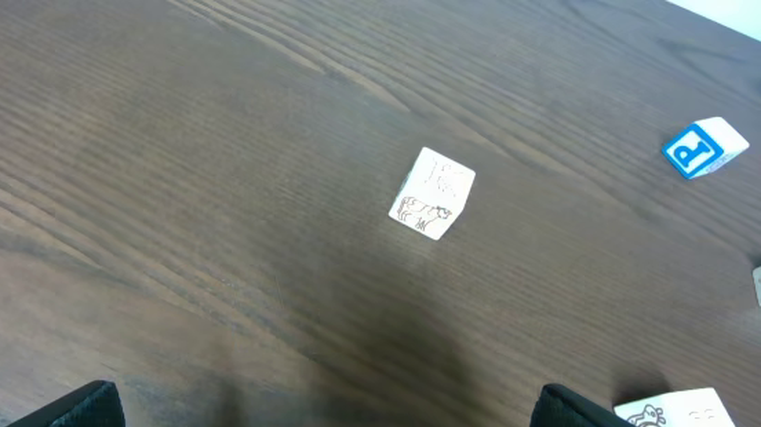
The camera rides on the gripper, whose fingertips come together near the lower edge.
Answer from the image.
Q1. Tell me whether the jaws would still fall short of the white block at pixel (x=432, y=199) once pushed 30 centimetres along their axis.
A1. no

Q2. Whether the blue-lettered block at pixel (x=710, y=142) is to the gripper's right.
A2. yes

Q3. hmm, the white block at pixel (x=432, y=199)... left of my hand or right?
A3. right

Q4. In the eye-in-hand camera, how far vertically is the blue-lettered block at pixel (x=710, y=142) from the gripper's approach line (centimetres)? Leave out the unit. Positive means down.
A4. -0.5

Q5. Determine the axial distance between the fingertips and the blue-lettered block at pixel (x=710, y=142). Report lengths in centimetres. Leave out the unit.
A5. 23.1

